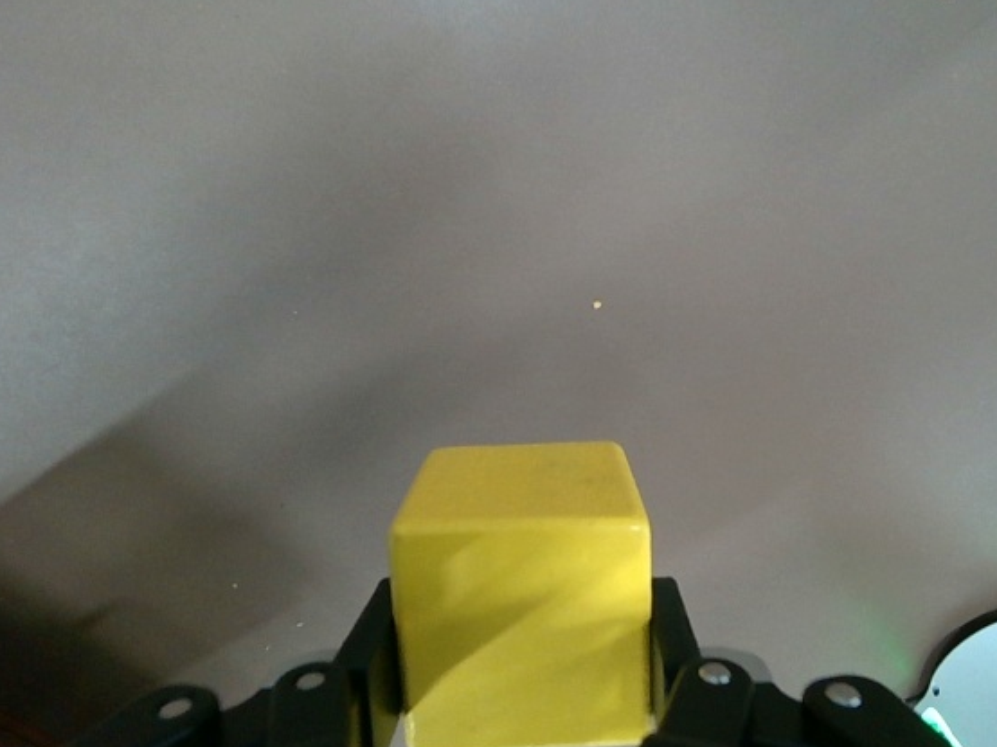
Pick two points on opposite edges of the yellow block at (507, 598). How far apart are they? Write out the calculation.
True size: about 4.9 cm
Edge pixels: (394, 603), (651, 592)
Size in pixels = sqrt((651 - 394)^2 + (603 - 592)^2) = 257 px
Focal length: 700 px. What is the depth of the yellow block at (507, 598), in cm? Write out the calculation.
Distance = focal length * true size / size in pixels = 700 * 4.9 / 257 = 13.3 cm
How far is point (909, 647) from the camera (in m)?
0.61
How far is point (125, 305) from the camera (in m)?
0.38
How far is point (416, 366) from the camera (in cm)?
42.0
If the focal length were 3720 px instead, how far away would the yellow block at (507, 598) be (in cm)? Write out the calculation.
Distance = focal length * true size / size in pixels = 3720 * 4.9 / 257 = 70.9 cm
